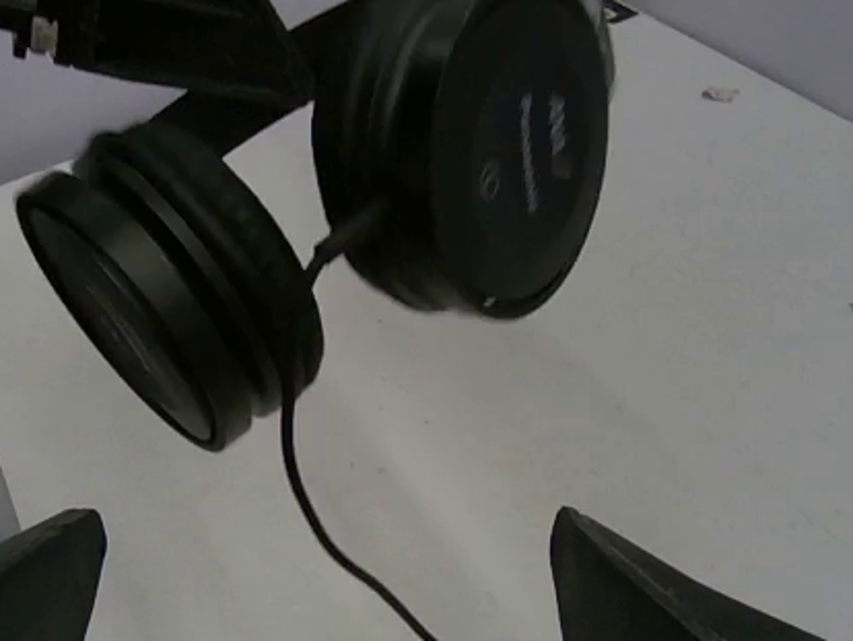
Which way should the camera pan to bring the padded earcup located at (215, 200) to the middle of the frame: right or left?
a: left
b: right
a

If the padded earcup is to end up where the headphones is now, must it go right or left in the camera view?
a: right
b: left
a

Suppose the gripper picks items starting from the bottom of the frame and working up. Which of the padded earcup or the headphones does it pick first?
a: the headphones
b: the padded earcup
b

